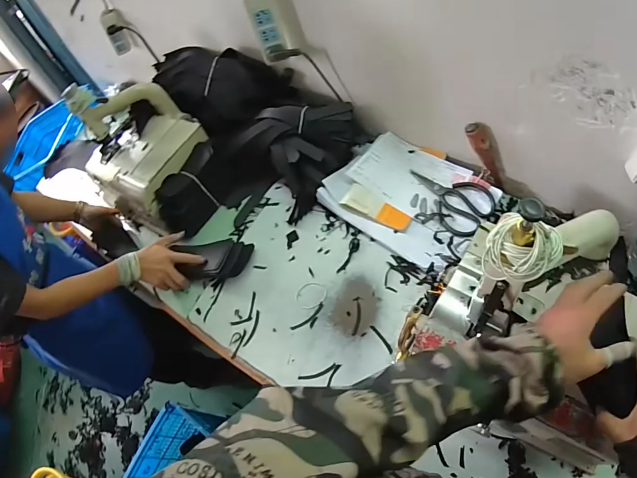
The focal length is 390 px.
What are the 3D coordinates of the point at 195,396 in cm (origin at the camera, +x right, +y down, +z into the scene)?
(-53.9, 65.1, 150.0)

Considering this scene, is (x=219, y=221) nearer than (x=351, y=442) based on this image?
No

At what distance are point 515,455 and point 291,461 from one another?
16.74 inches

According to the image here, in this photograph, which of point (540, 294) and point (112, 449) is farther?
point (112, 449)

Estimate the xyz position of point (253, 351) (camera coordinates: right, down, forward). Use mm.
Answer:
(-119, 199, 672)

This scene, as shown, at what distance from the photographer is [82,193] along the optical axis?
1.071 m

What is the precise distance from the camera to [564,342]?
0.978ft

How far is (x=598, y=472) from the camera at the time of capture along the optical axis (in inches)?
15.96

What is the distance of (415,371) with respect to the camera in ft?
1.122

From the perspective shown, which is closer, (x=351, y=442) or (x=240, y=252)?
(x=351, y=442)

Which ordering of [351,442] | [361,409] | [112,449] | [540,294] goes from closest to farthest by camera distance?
[351,442] < [361,409] < [540,294] < [112,449]

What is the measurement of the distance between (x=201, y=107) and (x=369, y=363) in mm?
699

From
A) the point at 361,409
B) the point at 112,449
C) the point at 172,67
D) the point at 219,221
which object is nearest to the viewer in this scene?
the point at 361,409

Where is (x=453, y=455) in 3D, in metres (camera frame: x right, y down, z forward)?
(0.201, 0.327, 0.499)

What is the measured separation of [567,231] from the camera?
365 millimetres

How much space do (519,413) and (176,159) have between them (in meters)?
0.802

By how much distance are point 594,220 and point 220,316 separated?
64.9cm

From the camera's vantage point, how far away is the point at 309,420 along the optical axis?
0.276 m

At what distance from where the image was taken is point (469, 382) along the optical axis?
0.298 m

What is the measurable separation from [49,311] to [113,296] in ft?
0.682

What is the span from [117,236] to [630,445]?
1.040 metres

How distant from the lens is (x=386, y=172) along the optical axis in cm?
76.6

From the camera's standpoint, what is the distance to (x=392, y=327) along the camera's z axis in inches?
24.86
